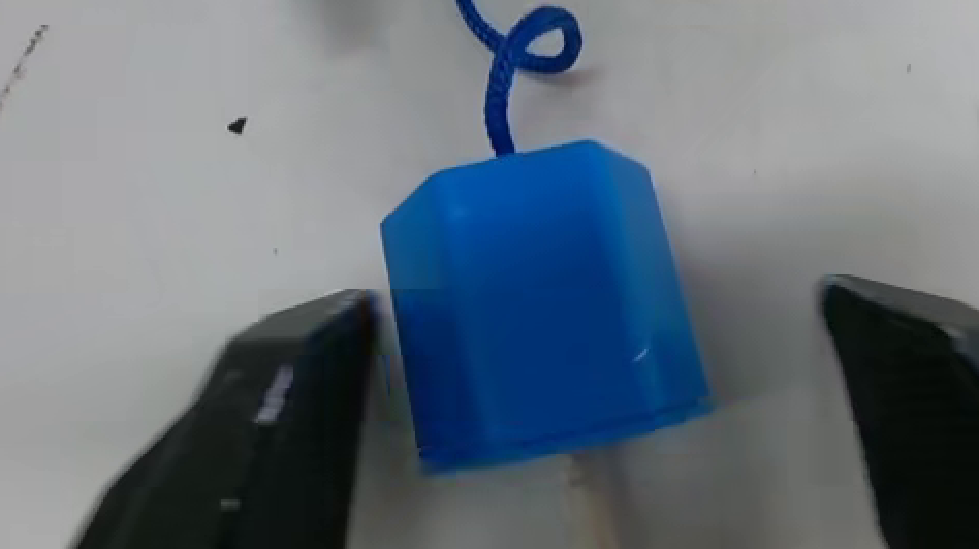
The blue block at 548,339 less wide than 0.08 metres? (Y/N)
Y
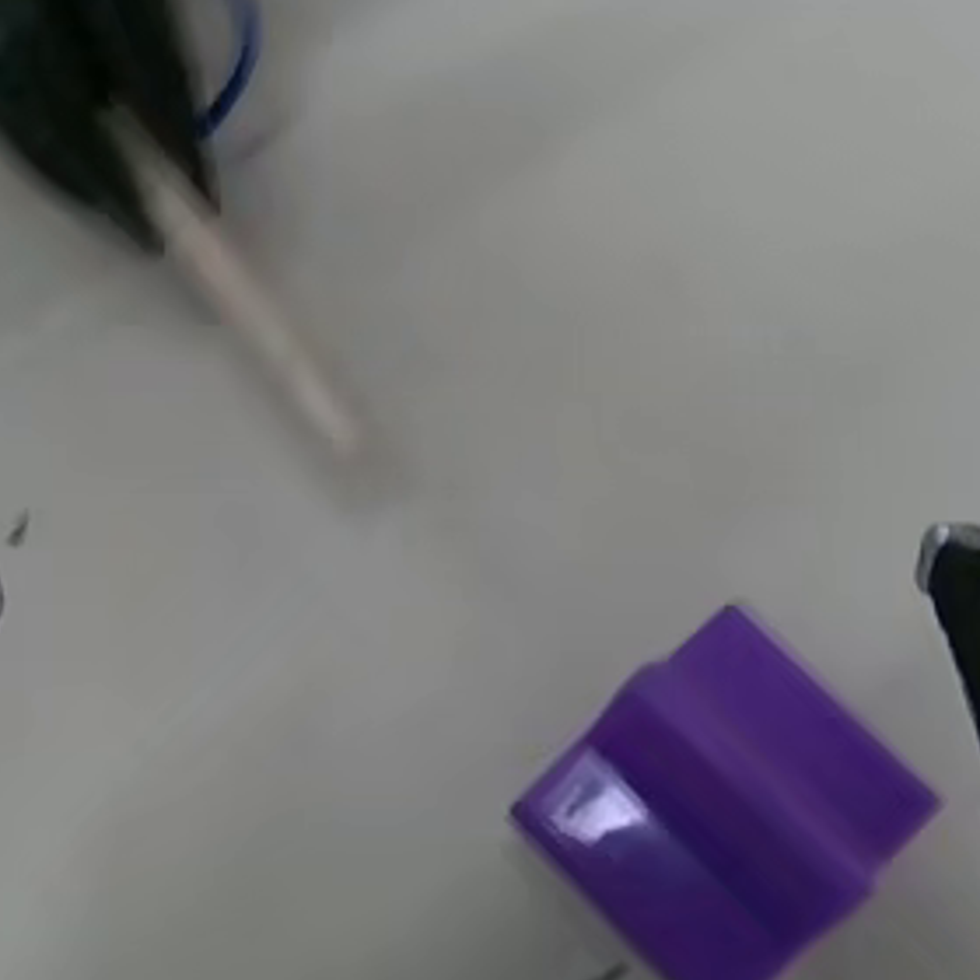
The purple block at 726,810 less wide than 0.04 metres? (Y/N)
Y
